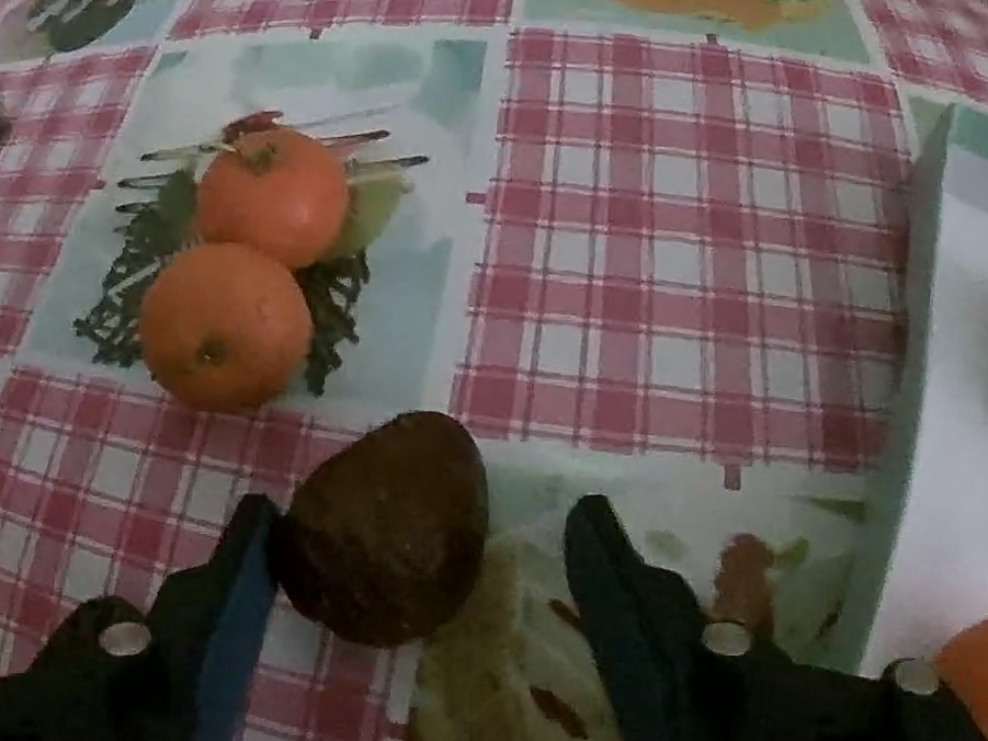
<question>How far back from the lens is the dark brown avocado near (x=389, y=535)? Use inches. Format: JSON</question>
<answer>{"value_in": 4.2}</answer>
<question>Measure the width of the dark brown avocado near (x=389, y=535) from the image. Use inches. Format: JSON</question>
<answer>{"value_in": 1.7}</answer>
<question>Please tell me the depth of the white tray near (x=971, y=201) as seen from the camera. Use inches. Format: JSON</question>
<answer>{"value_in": 5.5}</answer>
